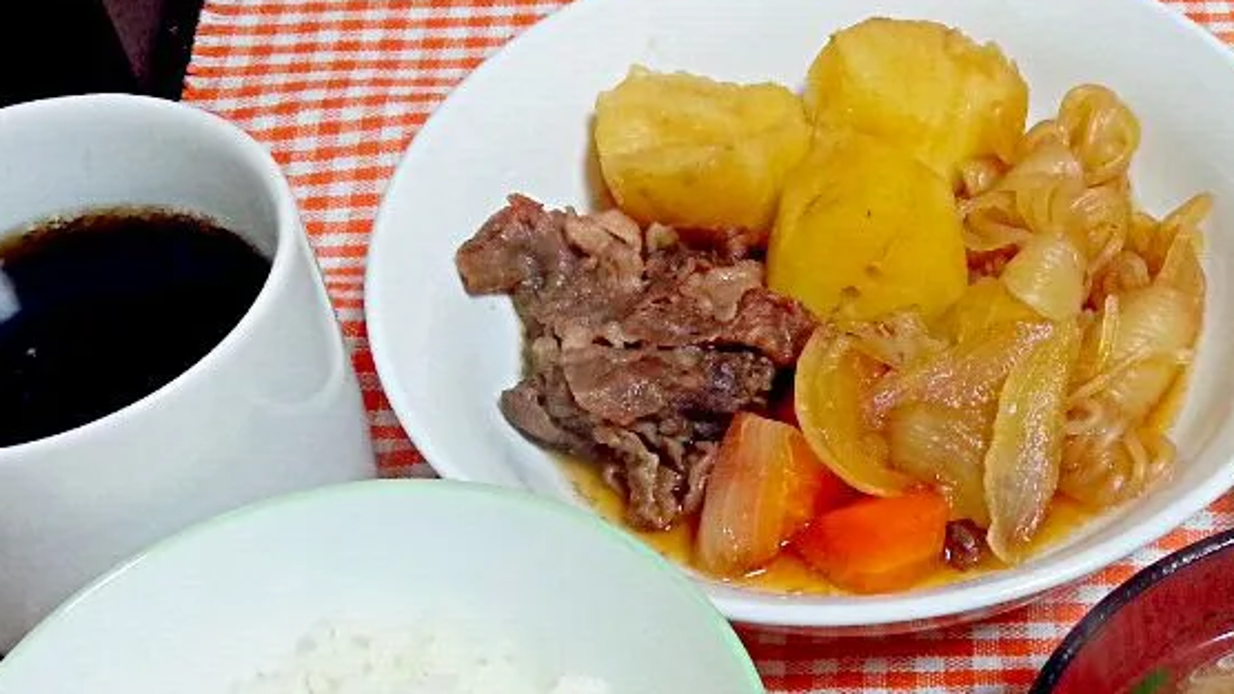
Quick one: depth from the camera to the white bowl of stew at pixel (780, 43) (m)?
about 0.394 m
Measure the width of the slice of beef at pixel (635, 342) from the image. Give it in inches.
about 1.9 in
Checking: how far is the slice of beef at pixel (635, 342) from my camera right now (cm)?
about 34.7 cm
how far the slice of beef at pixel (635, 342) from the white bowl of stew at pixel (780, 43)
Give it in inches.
about 3.3 in
